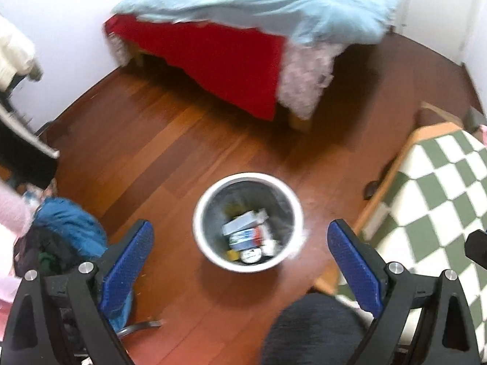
**Question:** Looking at the white round trash bin, how wide is it?
A. 69.9 cm
B. 41.9 cm
C. 25.2 cm
D. 116.5 cm
**Answer:** C

**Question:** How far does the camera sit from the bed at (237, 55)?
A. 48.7 cm
B. 131.8 cm
C. 216.9 cm
D. 80.1 cm
**Answer:** D

